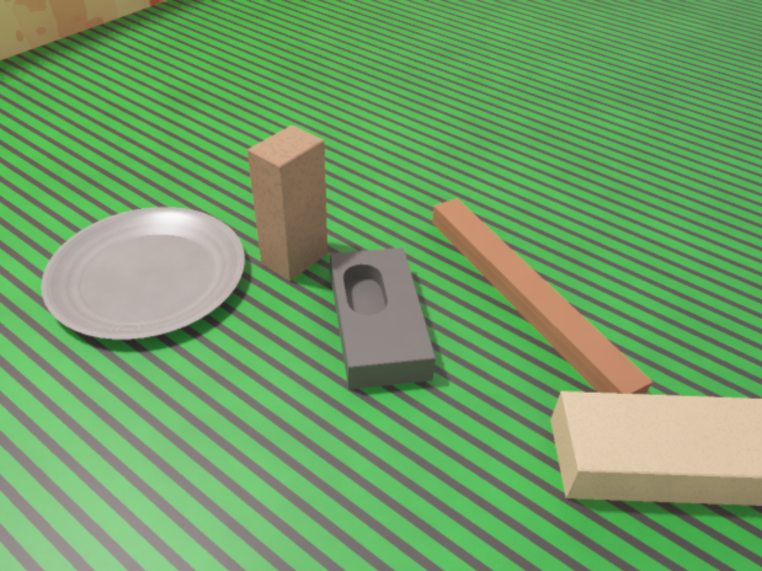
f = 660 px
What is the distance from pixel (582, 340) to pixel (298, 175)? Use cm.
20 centimetres

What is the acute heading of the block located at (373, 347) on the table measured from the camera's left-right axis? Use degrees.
81 deg

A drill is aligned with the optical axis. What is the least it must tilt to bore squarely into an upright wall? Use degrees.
44 deg

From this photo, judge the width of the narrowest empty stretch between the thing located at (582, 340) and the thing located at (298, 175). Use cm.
9 centimetres

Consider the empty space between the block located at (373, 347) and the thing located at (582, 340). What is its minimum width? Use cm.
5 centimetres

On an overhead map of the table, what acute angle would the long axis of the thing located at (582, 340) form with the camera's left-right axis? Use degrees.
60 deg

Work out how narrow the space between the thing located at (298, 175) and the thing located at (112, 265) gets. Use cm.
1 centimetre

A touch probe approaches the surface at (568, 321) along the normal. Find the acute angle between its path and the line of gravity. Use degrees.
0 deg

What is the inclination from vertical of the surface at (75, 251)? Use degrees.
68 deg

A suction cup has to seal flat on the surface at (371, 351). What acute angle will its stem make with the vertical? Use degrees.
0 deg

